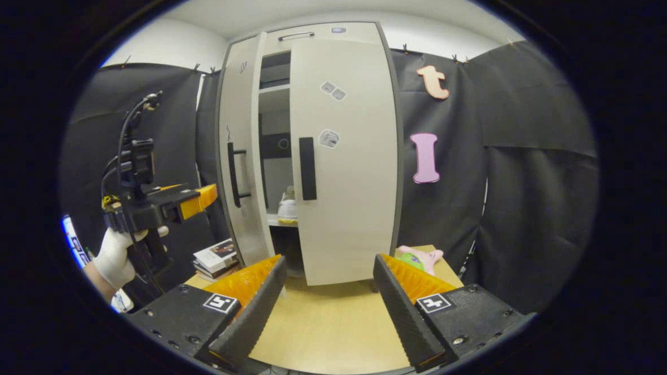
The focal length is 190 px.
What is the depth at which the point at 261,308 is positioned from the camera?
0.078m

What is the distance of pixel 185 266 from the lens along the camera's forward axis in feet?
2.268

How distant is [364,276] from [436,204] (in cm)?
75.4

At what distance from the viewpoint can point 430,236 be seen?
40.11 inches

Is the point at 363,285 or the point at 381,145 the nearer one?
the point at 381,145

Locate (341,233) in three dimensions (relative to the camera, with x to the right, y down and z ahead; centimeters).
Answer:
(2.0, 13.1, 43.9)

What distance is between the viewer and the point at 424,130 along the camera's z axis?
3.044 ft

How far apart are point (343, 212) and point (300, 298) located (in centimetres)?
41.4

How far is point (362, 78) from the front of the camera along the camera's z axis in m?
0.361

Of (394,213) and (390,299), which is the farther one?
(394,213)

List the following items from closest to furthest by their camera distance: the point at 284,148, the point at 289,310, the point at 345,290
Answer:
the point at 289,310
the point at 345,290
the point at 284,148

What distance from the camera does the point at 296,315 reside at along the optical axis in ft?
1.418

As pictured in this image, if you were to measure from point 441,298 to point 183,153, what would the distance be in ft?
4.031

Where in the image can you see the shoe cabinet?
(325, 30)

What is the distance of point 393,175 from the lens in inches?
17.00

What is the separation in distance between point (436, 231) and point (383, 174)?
0.878m

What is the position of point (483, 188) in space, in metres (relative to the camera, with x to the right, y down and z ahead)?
(0.981, 0.010, 0.884)

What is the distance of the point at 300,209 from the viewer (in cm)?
40.7
